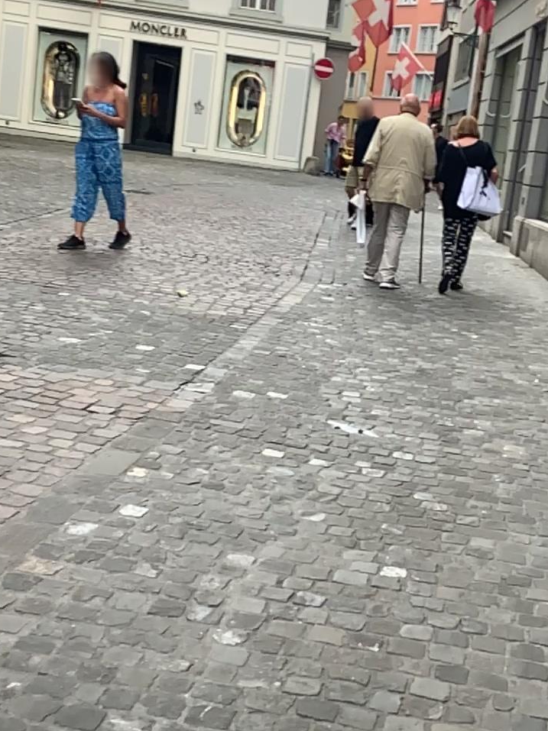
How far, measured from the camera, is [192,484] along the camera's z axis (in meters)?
4.36

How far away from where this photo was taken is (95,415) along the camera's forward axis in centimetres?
503

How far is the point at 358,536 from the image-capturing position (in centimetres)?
404

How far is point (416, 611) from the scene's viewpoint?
3.47 metres

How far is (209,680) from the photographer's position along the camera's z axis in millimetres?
2961

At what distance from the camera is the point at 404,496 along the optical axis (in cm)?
450

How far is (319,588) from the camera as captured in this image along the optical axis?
141 inches
